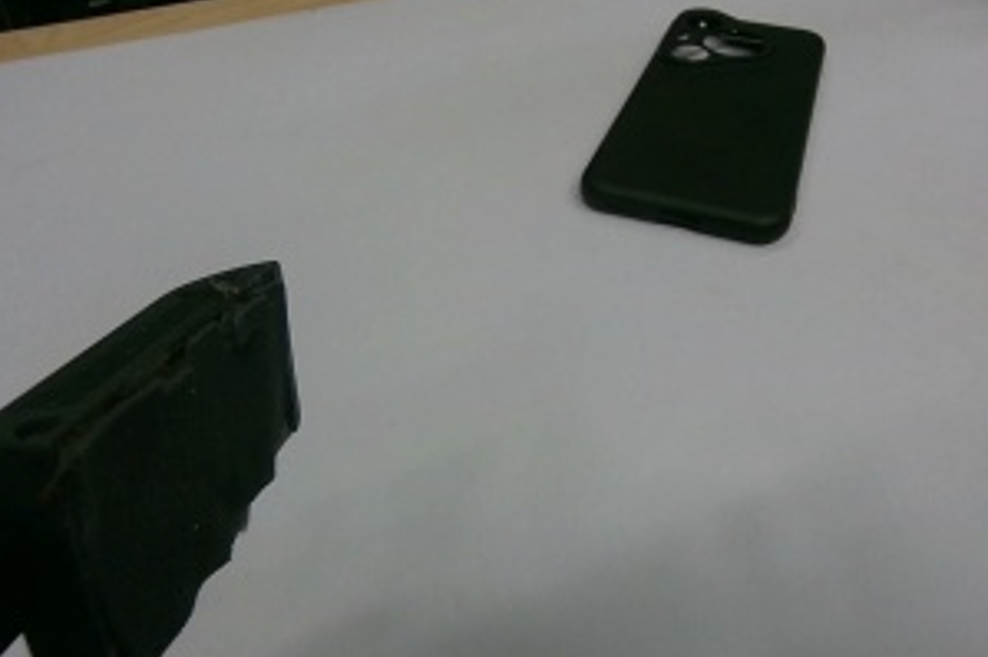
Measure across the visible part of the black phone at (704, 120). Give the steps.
Real size ≈ 7.5 cm
Edge pixels: (625, 104), (806, 142)
Size in pixels = √((806 − 625)² + (142 − 104)²) = 185 px
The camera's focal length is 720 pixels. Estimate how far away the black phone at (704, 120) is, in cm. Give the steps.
Depth = focal length × real size / size in pixels = 720 × 7.5 / 185 = 29.2 cm
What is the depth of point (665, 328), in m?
0.22
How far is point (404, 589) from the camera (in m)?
0.16
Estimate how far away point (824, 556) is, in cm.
17.0
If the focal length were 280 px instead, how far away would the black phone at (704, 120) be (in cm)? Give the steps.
Depth = focal length × real size / size in pixels = 280 × 7.5 / 185 = 11.4 cm
